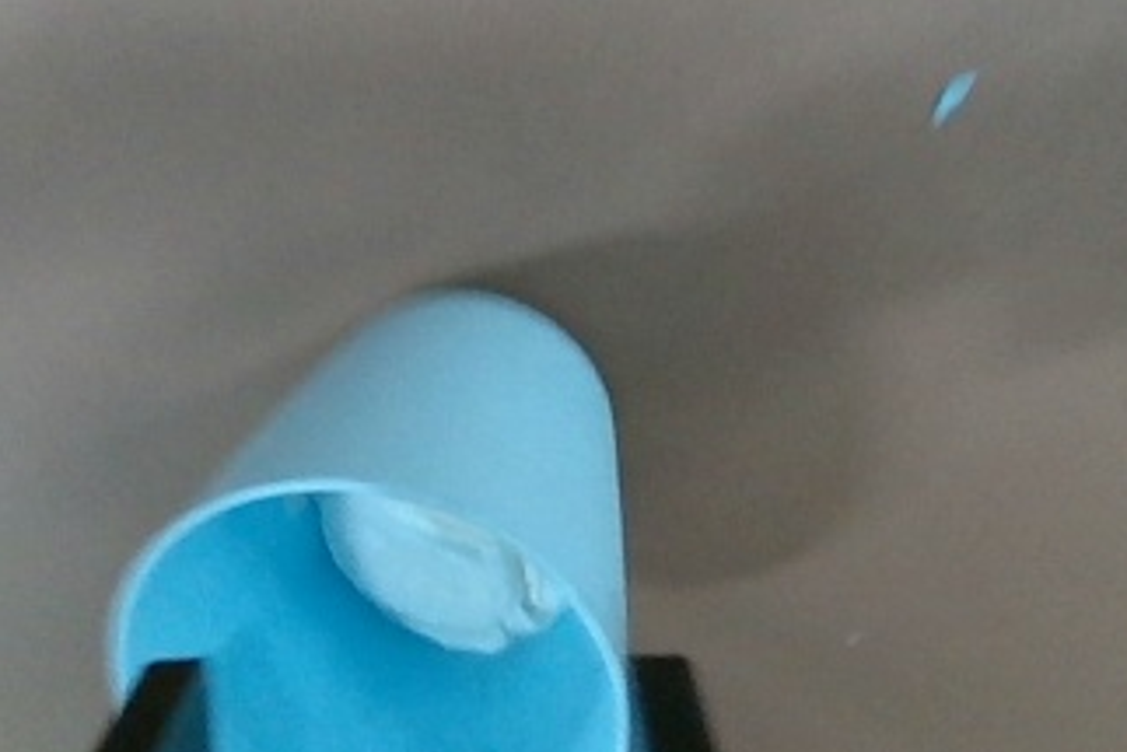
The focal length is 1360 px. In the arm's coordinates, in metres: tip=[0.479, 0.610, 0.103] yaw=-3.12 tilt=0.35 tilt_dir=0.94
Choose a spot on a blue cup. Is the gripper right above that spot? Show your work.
Blue cup: pixel (481, 722)
Where the gripper would land: (552, 362)
Error right in the picture ≈ -0.001 m
Error up in the picture ≈ -0.029 m
Picture right, in the arm's axes = (cos(yaw), sin(yaw)) = (cos(-3.12), sin(-3.12)) = (-1.000, -0.022)
Picture up, in the arm's axes = (-sin(yaw), cos(yaw)) = (0.022, -1.000)
Move = error right · picture right + error up · picture up = -0.001 · (-1.000, -0.022) + (-0.029) · (0.022, -1.000) = (0.000, 0.029) m
New position = tip + move = (0.479, 0.610) + (0.000, 0.029) = (0.479, 0.639) m
Distance to move = √(0.000² + 0.029²) = 0.029 m
Lined up (within 0.02 m)? 0.029 ≥ 0.02, so no
